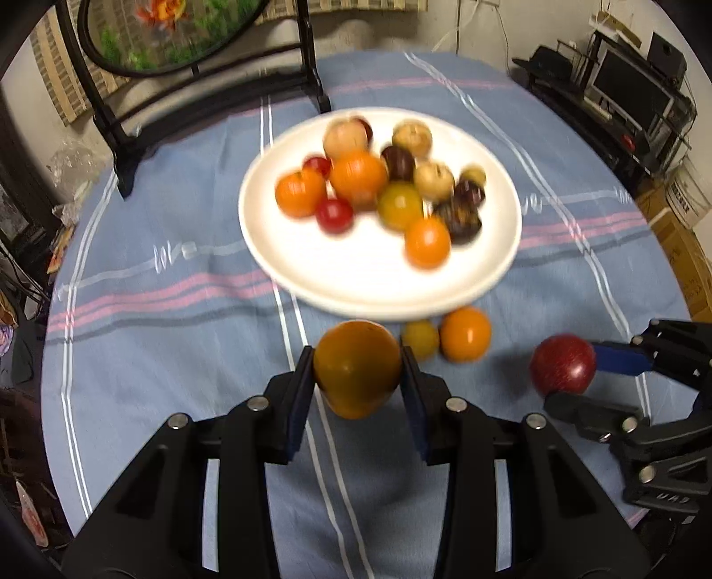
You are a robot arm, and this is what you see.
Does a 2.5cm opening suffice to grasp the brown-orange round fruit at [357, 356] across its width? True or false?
false
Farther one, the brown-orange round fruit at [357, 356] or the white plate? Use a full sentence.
Out of the brown-orange round fruit at [357, 356] and the white plate, the one further from the camera is the white plate.
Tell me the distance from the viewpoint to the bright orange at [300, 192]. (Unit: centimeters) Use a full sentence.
The distance between the lens and the bright orange at [300, 192] is 21.2cm.
